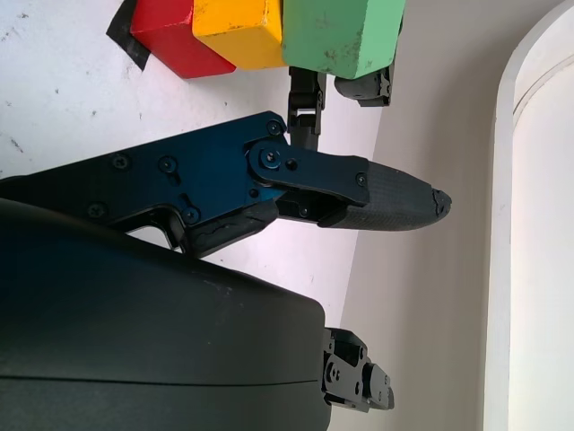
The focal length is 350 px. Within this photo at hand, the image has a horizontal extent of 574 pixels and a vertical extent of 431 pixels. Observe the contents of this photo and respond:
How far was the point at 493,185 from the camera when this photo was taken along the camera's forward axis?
734 mm

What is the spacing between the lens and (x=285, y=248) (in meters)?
0.46

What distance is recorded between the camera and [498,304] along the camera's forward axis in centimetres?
64.4

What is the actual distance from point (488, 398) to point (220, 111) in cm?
63.5

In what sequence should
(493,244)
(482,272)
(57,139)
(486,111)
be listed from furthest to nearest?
1. (486,111)
2. (482,272)
3. (493,244)
4. (57,139)

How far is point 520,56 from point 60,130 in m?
1.01

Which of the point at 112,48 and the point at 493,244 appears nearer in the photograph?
the point at 112,48

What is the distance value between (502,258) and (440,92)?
1.981ft

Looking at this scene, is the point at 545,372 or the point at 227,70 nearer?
the point at 227,70

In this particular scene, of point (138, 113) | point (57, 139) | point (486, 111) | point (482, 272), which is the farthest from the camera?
point (486, 111)

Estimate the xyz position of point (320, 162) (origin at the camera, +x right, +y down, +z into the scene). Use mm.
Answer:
(7, -14, 94)

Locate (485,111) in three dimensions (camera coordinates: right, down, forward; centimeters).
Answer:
(54.8, -30.0, 100.4)

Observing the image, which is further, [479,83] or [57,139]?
[479,83]

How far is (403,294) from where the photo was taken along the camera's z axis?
34.84 inches

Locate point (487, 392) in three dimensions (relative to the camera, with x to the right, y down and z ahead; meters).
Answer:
(0.332, 0.303, 0.601)

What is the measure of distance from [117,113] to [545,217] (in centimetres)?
97.8

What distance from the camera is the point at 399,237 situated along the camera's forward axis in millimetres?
942

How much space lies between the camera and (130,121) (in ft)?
0.73

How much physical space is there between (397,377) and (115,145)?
0.82 meters

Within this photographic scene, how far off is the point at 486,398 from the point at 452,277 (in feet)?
1.03

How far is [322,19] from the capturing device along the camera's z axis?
18.3 centimetres

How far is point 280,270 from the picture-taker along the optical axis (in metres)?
0.45

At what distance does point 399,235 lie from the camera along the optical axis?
3.091 feet
